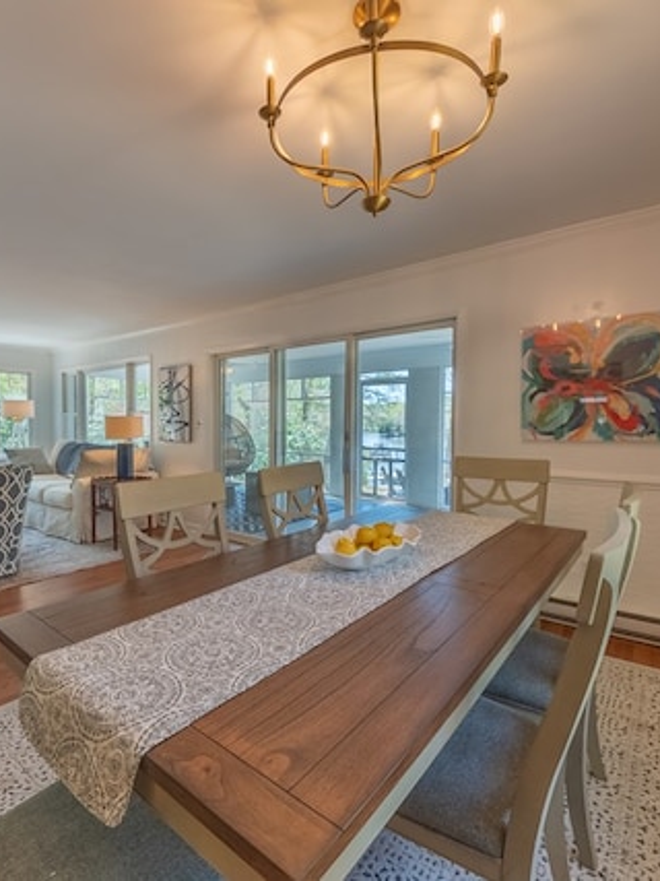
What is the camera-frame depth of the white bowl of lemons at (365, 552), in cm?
160.7
